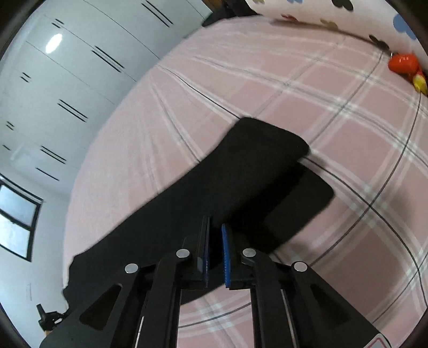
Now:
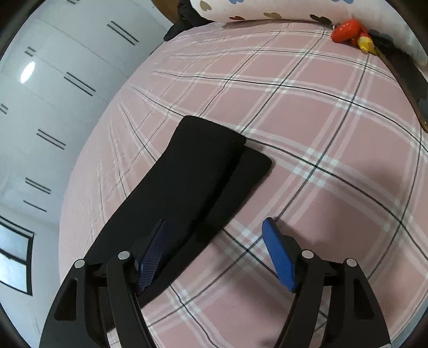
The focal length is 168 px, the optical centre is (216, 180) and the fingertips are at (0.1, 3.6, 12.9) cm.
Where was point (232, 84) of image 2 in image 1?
[291, 91]
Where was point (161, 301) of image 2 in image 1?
[187, 310]
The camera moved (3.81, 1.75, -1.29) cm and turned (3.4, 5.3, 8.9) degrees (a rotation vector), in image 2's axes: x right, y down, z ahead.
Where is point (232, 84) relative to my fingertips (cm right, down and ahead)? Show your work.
Match in image 1: (291, 91)
Lens distortion: too large to triangulate
Estimated depth ≈ 20.2 cm
Right of the camera ≈ 2.2 cm
Down from the camera ≈ -13.2 cm
From the fingertips = (right, down, depth) - fingertips = (2.2, -13.2, 20.2) - (0.1, 3.6, 12.9) = (2.1, -16.8, 7.3) cm
Is that point where the fingertips would close? no
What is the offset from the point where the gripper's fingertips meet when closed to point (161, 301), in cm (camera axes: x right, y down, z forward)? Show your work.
Match in image 1: (187, 310)
Lens distortion: too large to triangulate
Estimated depth ≈ 13.5 cm
Right of the camera ≈ -5.8 cm
Down from the camera ≈ 12.7 cm
From the fingertips = (right, down, depth) - fingertips = (-5.8, 12.7, 13.5) - (0.1, 3.6, 12.9) = (-5.9, 9.1, 0.6) cm
Is that point where the fingertips would close? no
